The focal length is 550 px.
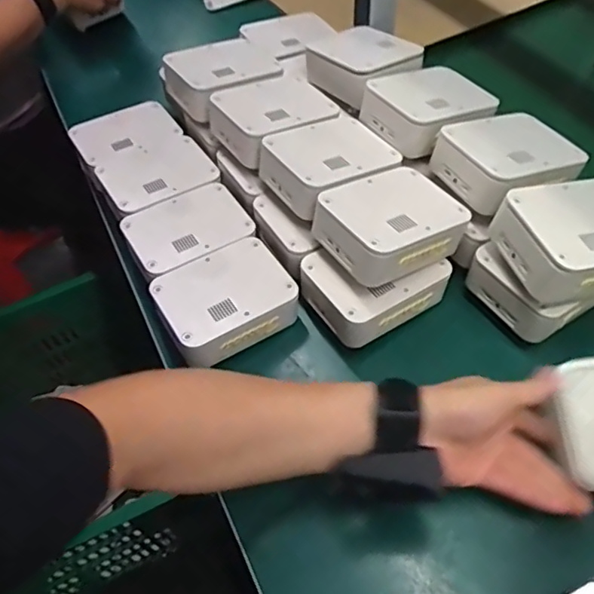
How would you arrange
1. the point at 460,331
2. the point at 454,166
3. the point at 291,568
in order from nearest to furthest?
the point at 291,568
the point at 454,166
the point at 460,331

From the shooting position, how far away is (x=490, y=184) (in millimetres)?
505

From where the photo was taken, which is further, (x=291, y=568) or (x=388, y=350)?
(x=388, y=350)

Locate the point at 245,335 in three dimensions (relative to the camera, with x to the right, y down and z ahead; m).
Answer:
(-0.051, 0.038, 0.536)

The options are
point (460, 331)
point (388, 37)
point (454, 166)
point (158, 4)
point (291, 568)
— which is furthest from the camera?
point (158, 4)

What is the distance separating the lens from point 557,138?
0.56 metres

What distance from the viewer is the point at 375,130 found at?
1.983ft

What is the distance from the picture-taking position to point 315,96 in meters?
0.65

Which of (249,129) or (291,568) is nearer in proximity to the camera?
(291,568)

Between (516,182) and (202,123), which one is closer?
(516,182)

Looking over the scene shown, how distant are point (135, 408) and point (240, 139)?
0.32 m

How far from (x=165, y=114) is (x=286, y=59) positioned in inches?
6.99

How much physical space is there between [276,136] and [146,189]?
169 millimetres

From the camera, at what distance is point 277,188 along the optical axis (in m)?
0.57

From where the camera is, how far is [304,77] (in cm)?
70.5

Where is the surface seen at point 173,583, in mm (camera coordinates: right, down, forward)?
(-144, 336, 642)

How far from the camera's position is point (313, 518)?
49.2 cm

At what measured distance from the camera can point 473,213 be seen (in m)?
0.53

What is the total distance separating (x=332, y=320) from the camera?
0.53 metres

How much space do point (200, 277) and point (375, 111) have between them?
0.27 metres

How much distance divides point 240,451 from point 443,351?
1.005 ft

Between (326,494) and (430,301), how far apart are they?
8.23 inches

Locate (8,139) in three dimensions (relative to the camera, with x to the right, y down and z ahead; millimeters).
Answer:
(-539, -294, 1025)
